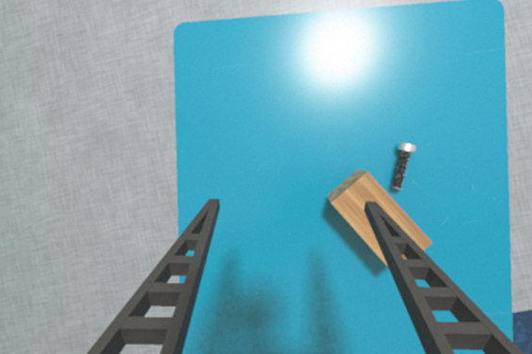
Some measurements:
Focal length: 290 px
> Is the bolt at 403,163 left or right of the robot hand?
Right.
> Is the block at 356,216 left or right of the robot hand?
Right.
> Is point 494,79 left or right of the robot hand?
Right.
